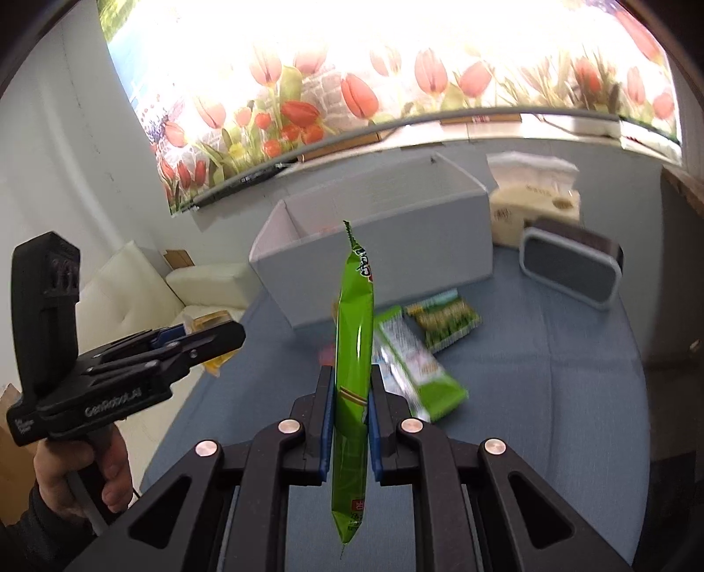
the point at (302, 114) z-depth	457 millimeters.
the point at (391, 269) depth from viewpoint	312 millimeters.
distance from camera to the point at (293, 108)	450 millimeters.
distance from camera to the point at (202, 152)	581 millimeters.
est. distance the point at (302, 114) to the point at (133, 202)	1115 millimeters.
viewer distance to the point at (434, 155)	393 millimeters.
